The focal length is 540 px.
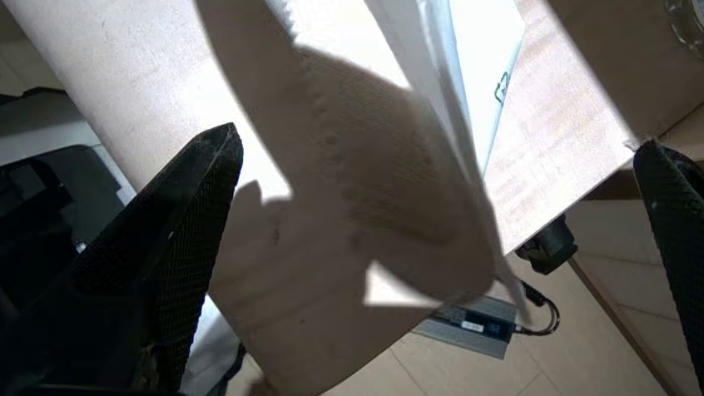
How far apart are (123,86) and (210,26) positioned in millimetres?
43

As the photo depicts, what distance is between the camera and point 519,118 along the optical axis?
0.772 feet

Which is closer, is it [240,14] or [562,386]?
[240,14]

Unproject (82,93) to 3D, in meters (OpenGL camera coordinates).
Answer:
(-0.108, 0.043, -0.224)

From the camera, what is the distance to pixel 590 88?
0.781ft

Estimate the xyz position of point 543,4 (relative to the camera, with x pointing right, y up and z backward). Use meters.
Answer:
(0.091, 0.091, -0.242)

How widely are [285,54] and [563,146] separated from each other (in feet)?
0.426

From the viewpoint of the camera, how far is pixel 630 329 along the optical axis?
983 mm

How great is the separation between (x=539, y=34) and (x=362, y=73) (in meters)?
0.087

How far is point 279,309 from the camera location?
22.0 centimetres

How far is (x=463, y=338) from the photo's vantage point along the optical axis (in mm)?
1019

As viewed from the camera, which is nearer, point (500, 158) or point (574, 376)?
point (500, 158)

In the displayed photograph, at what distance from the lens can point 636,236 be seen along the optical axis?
740mm

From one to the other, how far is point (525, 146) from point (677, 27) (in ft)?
0.296

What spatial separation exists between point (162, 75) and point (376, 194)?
0.101 metres

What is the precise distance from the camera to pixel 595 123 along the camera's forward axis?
9.32 inches

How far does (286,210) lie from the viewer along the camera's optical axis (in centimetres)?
22.4

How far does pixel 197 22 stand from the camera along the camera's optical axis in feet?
0.754

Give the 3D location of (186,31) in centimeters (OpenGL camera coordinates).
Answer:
(-6.9, 7.1, -22.9)

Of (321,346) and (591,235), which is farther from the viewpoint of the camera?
(591,235)

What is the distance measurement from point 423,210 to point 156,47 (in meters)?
0.131
